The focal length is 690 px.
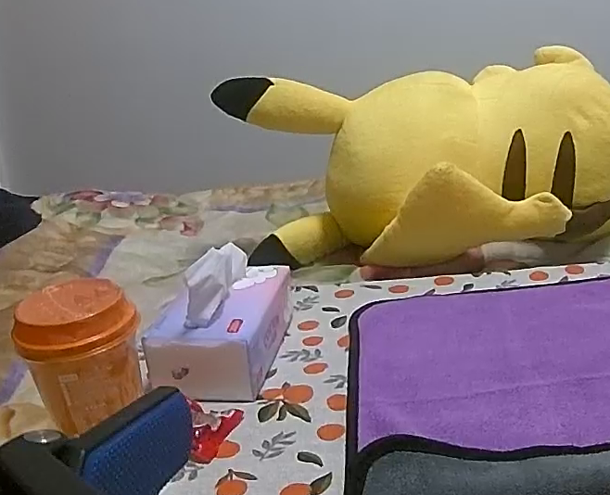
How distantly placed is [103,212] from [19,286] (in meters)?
0.286

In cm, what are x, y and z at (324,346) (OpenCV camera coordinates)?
(1.7, 8.8, 61.4)

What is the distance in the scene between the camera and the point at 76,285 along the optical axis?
1.427ft

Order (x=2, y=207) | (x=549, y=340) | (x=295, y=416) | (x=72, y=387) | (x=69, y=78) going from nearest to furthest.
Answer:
(x=72, y=387) < (x=295, y=416) < (x=549, y=340) < (x=2, y=207) < (x=69, y=78)

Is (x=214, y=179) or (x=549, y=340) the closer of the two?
(x=549, y=340)

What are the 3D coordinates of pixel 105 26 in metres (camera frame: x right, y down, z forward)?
(-0.585, -0.617, 1.842)

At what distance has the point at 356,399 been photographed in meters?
0.514

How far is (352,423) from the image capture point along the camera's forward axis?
0.484 m

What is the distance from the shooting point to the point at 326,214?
2.903 feet

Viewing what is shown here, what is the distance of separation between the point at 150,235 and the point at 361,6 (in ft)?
3.441

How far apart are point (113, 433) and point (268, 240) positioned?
741 mm

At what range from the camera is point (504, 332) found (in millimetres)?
583

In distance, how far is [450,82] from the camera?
81.9 cm

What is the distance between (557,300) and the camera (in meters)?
0.627

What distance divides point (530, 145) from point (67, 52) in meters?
1.538

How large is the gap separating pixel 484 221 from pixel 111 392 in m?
0.460

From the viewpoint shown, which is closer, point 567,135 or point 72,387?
point 72,387

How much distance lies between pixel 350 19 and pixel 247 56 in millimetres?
299

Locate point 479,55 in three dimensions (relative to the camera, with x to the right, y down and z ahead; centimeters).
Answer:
(46.0, -51.9, 176.3)

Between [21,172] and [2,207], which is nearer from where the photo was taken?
[2,207]

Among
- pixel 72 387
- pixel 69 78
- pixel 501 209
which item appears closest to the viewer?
pixel 72 387

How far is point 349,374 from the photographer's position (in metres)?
0.551

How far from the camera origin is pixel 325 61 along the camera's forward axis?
1.815 m
